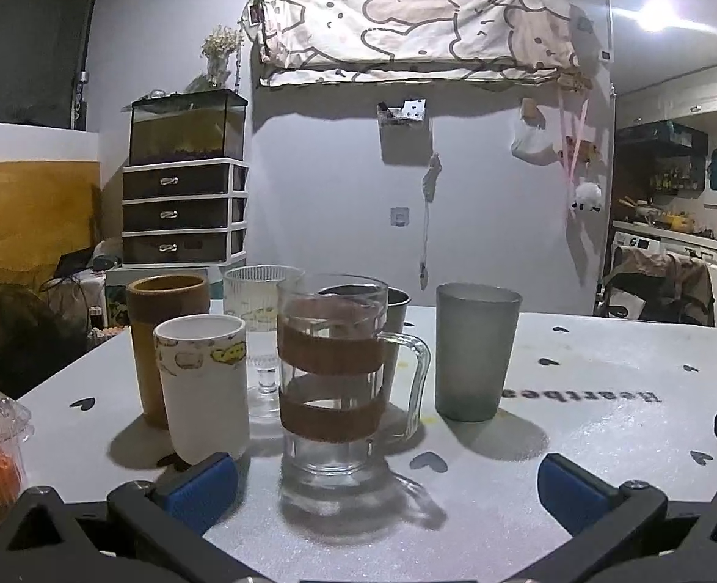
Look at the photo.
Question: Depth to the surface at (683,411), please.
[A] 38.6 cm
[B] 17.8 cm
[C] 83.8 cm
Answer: [A] 38.6 cm

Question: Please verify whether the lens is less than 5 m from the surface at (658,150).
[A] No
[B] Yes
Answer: [B] Yes

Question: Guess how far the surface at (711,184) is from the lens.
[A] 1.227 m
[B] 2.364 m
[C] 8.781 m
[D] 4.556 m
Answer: [B] 2.364 m

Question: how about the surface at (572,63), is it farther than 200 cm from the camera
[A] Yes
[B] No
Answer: [B] No

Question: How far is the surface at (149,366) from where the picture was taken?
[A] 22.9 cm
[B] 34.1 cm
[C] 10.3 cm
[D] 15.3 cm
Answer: [B] 34.1 cm

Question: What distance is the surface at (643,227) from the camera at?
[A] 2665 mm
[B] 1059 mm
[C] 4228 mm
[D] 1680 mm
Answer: [A] 2665 mm

